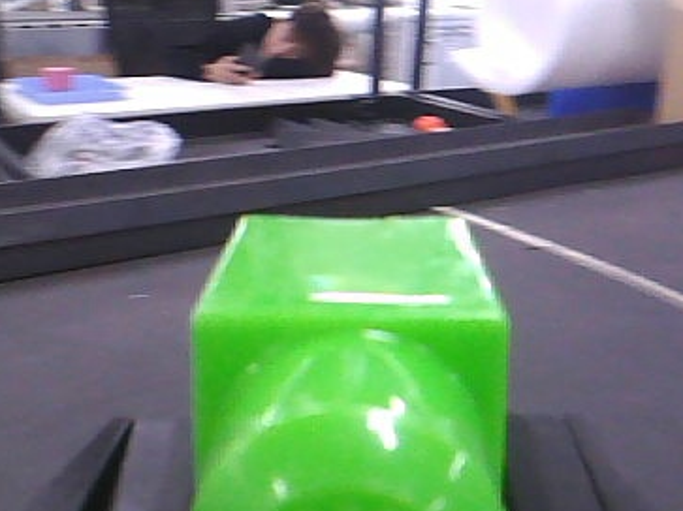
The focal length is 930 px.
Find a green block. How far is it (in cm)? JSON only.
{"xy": [350, 312], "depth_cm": 9.7}
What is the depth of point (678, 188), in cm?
140.7
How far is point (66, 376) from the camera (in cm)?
82.8
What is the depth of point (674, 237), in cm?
121.2
